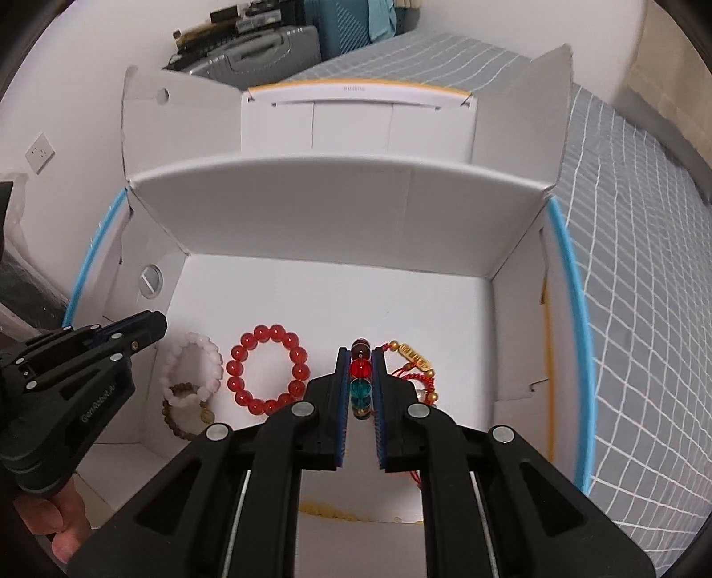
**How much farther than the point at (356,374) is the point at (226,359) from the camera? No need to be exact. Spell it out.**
Ninety-nine millimetres.

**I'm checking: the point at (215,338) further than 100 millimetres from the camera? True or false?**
True.

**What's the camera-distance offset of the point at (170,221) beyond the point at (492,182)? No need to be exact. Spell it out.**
Sixty-five millimetres.

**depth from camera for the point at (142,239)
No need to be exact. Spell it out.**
One hundred ninety-three millimetres.

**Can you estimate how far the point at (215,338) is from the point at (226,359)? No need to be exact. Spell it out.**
Twenty-five millimetres.

